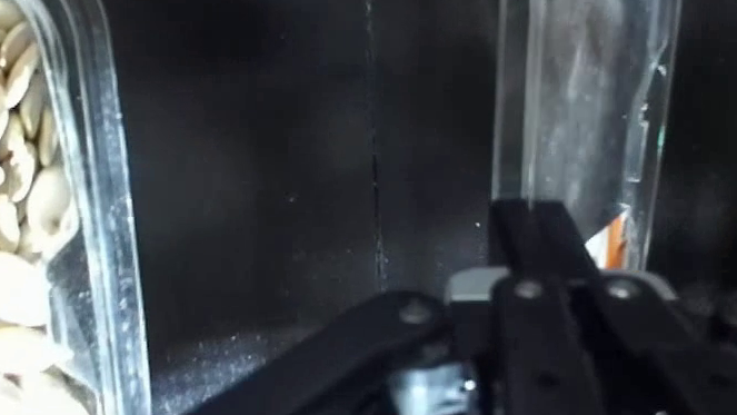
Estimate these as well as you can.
Q: What depth does the camera see the point at (57, 393) at?
A: The depth is 20.2 centimeters.
Q: Compute the norm of the vector from the point at (326, 414) to the point at (126, 364).
A: approx 11.1 centimeters
Q: What distance is there between the point at (239, 354) and the point at (69, 300)?
A: Estimated: 8.8 centimeters.
Q: distance from camera to the point at (126, 364)?
A: 19.8 centimeters, roughly.
Q: distance camera the point at (326, 414)
A: Approximately 10.1 centimeters.
Q: Depth ordering question: the point at (239, 354) in front of the point at (69, 300) relative to the camera?
A: no
Q: I'd like to know the distance between the point at (352, 110) and the point at (57, 393).
A: Looks like 11.3 centimeters.
Q: Would you say the point at (352, 110) sits under 60 centimeters away from the camera?
A: yes
